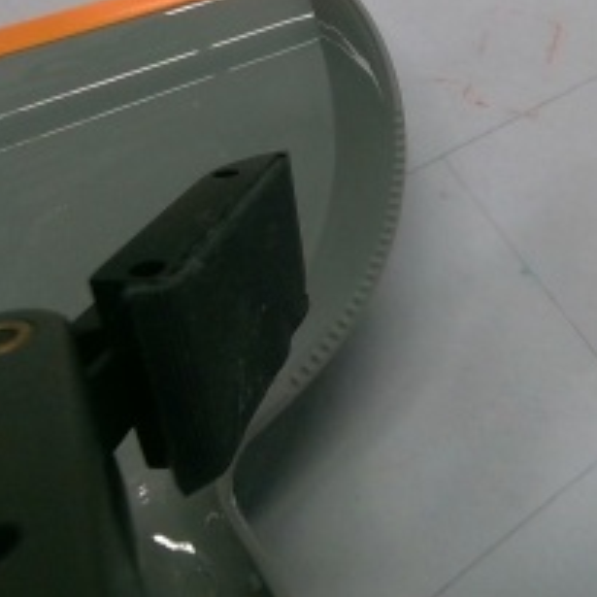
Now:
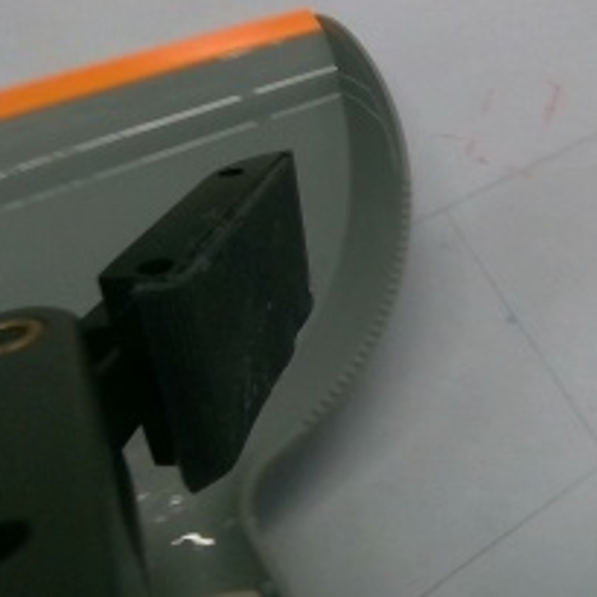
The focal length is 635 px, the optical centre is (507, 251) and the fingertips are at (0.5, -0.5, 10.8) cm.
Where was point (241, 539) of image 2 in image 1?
[226, 528]
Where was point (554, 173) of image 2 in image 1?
[561, 114]
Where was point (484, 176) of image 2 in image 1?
[485, 120]
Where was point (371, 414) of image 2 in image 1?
[371, 384]
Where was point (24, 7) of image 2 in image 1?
out of view
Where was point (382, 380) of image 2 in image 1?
[381, 343]
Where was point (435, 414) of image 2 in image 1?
[445, 381]
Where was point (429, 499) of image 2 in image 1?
[445, 476]
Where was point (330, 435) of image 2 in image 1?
[322, 409]
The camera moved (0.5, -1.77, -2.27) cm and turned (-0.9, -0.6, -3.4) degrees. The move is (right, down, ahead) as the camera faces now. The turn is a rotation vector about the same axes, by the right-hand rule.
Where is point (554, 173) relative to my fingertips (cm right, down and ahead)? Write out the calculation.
Match in image 1: (561, 114)
Lens distortion: small
Corrected for the turn = (561, 114) rotated by (0.9, 0.6, 3.4) degrees = (576, 107)
Parallax in y = 107 - 173 = -66 px
Pixels from centre = 107 - 251 = -144 px
Depth = (focal length * move down - pixels from centre * move ahead) / parallax = (635 * (-1.77) - (-144) * (-2.27)) / (-66) = (-1123.95 - 326.88) / (-66) = -1450.83 / (-66) = 22.0 cm
Right of the camera = (x - centre x) * depth / focal length = (554 - 507) * 22.0 / 635 = 1.6 cm
Down from the camera = (y - centre y) * depth / focal length = (173 - 251) * 22.0 / 635 = -2.7 cm
Offset = (right, down, depth) - fingertips = (1.6, -2.7, 22.0) - (0.5, -0.5, 10.8) = (1.1, -2.2, 11.2) cm
Would the fingertips close on that exact spot? no
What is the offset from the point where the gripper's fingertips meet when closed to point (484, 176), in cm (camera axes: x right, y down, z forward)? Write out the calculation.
Match in image 1: (485, 120)
Lens distortion: small
Corrected for the turn = (485, 120) rotated by (0.9, 0.6, 3.4) degrees = (500, 109)
Parallax in y = 109 - 176 = -67 px
Pixels from centre = 109 - 251 = -142 px
Depth = (focal length * move down - pixels from centre * move ahead) / parallax = (635 * (-1.77) - (-142) * (-2.27)) / (-67) = (-1123.95 - 322.34) / (-67) = -1446.29 / (-67) = 21.6 cm
Right of the camera = (x - centre x) * depth / focal length = (484 - 507) * 21.6 / 635 = -0.8 cm
Down from the camera = (y - centre y) * depth / focal length = (176 - 251) * 21.6 / 635 = -2.6 cm
Offset = (right, down, depth) - fingertips = (-0.8, -2.6, 21.6) - (0.5, -0.5, 10.8) = (-1.3, -2.1, 10.8) cm
Would the fingertips close on that exact spot? no
